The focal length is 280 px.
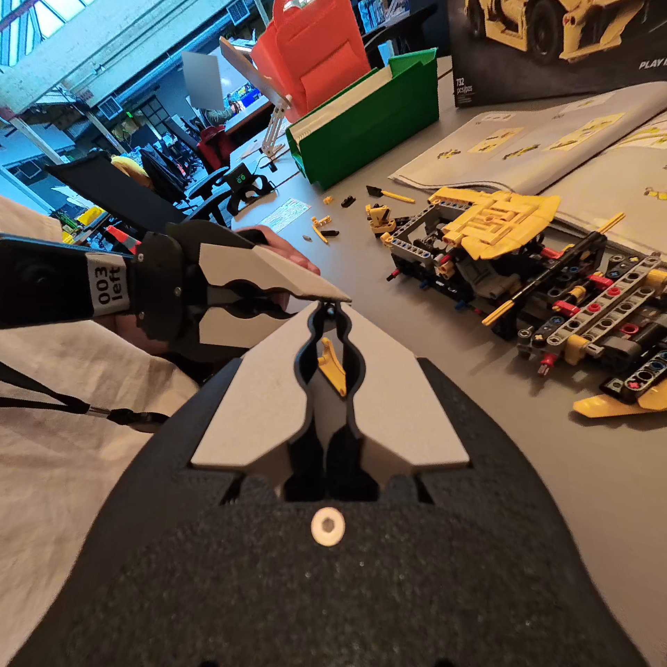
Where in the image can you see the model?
(505,260)

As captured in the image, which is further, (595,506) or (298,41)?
(298,41)

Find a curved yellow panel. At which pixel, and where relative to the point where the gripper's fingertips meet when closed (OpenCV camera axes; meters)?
[330, 364], offset (-0.002, 0.045, 0.120)

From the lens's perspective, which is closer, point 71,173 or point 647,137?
point 647,137

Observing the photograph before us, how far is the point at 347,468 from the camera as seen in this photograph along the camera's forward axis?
20.6 cm

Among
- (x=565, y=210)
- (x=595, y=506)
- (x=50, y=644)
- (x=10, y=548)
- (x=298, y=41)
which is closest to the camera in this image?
(x=50, y=644)

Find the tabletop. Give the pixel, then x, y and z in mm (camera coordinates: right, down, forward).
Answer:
(397, 324), at (62, -8, 273)

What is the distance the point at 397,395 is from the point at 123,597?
6.7 cm

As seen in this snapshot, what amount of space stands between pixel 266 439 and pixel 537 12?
0.60 metres

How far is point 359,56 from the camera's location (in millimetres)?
903

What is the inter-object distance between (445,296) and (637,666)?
0.25 meters

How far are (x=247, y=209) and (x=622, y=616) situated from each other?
863 millimetres

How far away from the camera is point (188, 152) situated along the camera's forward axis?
4760 millimetres

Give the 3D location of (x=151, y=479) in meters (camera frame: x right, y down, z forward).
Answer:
(-0.040, 0.032, 0.061)

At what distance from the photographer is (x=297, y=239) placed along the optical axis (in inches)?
19.48

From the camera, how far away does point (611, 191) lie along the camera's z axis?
242mm

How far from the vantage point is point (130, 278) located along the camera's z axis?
0.20 metres

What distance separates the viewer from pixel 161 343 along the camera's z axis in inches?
13.54

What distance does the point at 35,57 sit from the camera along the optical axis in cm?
435.4

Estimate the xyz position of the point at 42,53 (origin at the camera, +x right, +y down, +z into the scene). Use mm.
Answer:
(-4523, -4356, 4350)
